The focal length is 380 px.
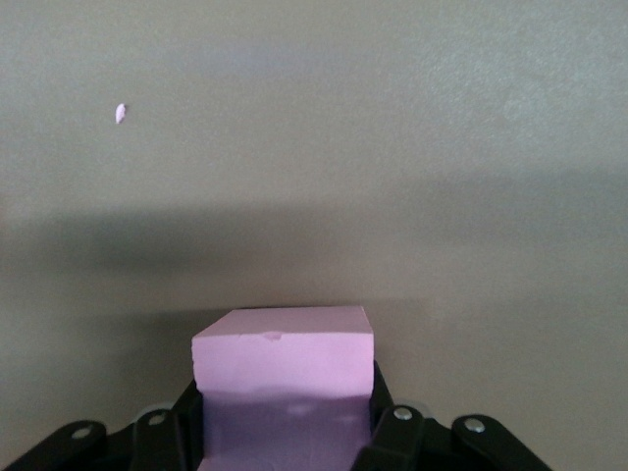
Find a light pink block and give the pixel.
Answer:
(286, 377)

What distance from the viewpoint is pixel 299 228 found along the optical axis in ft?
0.57

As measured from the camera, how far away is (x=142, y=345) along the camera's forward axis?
19.2cm

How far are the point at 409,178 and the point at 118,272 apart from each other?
0.15 m

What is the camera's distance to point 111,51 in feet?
0.54

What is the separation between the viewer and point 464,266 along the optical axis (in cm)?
17.0

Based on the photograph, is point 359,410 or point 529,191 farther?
point 529,191

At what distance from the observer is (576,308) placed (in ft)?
0.56

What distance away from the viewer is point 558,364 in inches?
6.94

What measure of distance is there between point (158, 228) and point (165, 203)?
1.2 cm

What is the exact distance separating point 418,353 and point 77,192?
0.18 meters

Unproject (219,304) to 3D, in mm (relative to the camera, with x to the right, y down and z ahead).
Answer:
(-47, 33, 184)

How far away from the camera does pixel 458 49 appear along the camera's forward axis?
0.501 feet

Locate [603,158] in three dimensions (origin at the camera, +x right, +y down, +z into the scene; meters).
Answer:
(0.120, -0.033, 0.156)

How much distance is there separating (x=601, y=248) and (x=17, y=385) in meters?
0.30

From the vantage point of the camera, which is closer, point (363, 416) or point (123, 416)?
point (363, 416)

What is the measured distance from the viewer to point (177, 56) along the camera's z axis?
0.16 metres

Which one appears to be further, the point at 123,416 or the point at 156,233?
the point at 123,416
